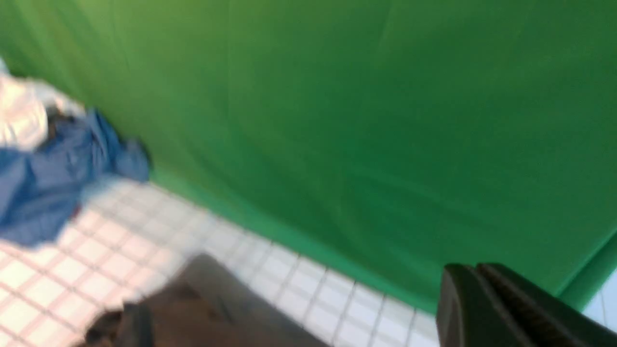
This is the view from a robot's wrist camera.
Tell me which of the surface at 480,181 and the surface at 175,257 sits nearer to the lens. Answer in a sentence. The nearer one is the surface at 480,181.
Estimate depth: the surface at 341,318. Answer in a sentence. That's 24.4 in.
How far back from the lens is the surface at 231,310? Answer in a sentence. The camera is 23.0 in from the surface at 231,310.
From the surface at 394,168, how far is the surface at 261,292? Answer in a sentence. I'd say 10.1 in.
